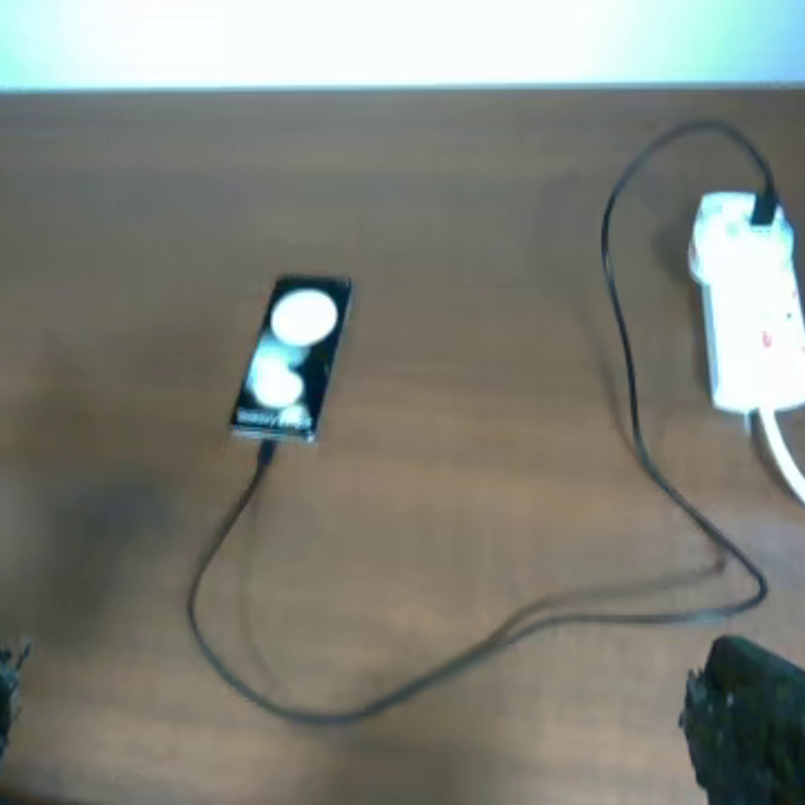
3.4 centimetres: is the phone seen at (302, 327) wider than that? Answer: yes
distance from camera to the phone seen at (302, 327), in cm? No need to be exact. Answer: about 62 centimetres
